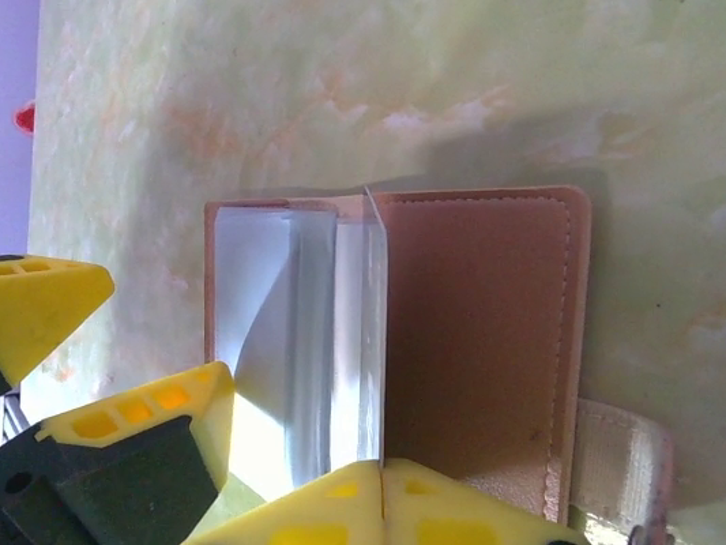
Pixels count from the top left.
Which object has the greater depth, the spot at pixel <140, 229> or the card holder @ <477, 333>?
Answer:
spot at pixel <140, 229>
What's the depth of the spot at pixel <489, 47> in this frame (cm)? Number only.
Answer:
12.5
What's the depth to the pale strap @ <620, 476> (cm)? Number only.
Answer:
9.8
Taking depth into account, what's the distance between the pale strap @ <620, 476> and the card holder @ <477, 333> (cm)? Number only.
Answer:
3.9
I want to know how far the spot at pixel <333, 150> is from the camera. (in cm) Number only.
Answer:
16.9
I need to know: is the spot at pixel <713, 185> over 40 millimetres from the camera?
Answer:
Yes.
